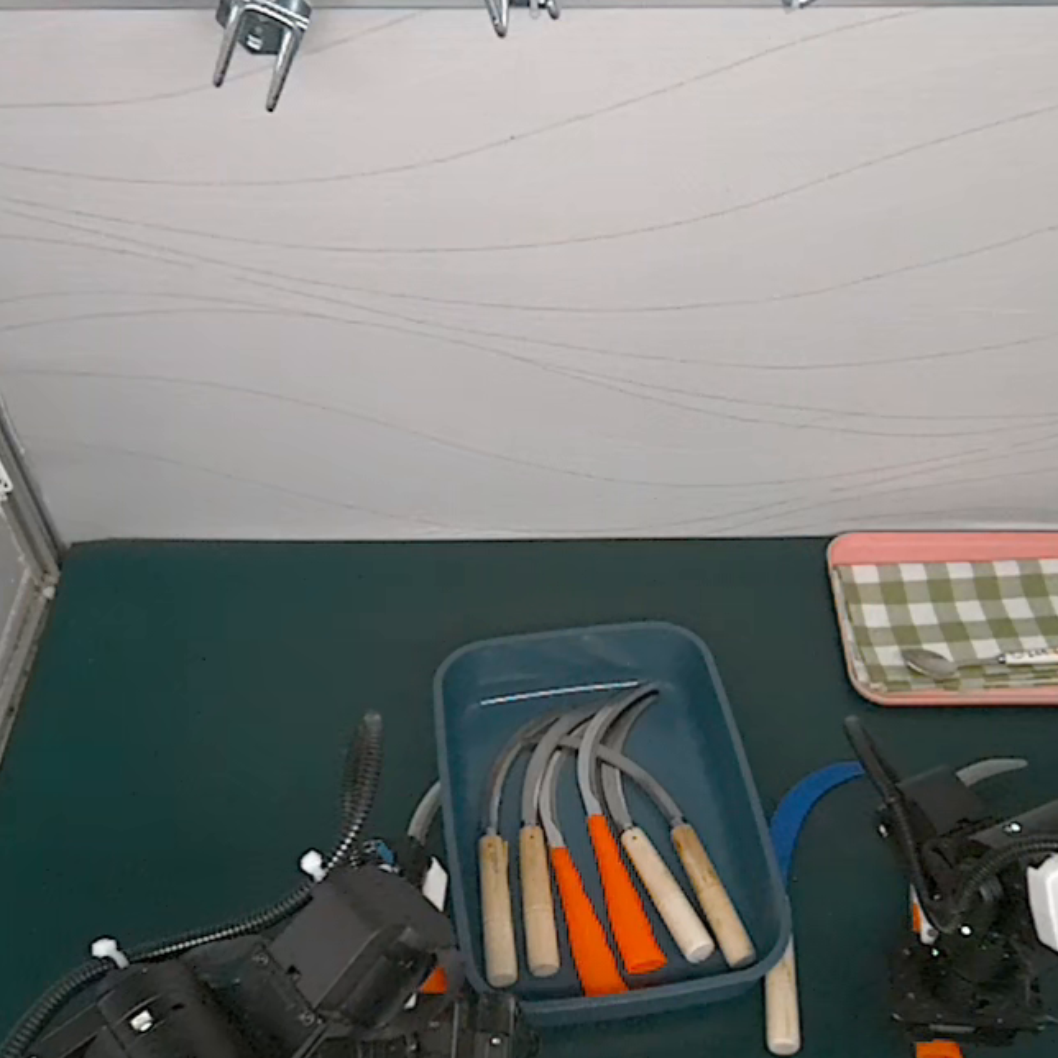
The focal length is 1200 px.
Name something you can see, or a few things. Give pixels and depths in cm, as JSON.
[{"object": "metal clamp hook", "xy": [260, 7], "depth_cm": 81.2}]
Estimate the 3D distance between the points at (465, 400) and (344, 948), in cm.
72.0
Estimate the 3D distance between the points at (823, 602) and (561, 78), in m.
0.544
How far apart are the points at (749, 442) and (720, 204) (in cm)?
25.1
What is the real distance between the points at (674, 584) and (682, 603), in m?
0.021
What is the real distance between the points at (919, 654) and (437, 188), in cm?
60.0
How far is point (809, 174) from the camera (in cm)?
97.3
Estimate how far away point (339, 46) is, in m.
0.879
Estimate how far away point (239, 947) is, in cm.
54.7
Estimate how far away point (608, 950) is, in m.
0.931
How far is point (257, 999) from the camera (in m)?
0.535
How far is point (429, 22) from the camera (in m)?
0.865
